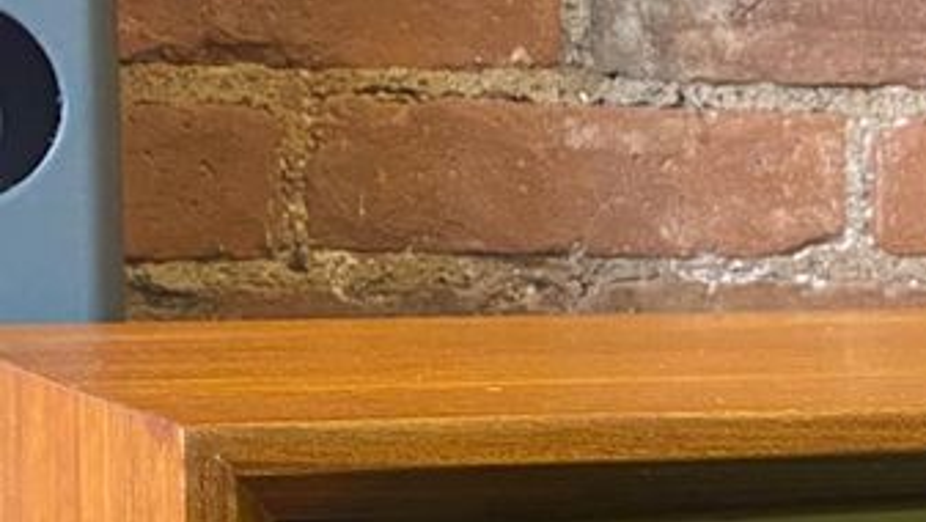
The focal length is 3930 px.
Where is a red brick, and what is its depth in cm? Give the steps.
Location: (572, 179)
Opposite edges: (309, 174), (842, 185)
Span in the image = sqrt((842 - 309)^2 + (185 - 174)^2) = 533 px
Actual span: about 20.0 cm
Distance from the camera = focal length * actual span / span in the image = 3930 * 20.0 / 533 = 147.5 cm
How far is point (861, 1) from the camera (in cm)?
151.6
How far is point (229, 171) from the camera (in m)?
1.43
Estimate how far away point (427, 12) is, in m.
1.45
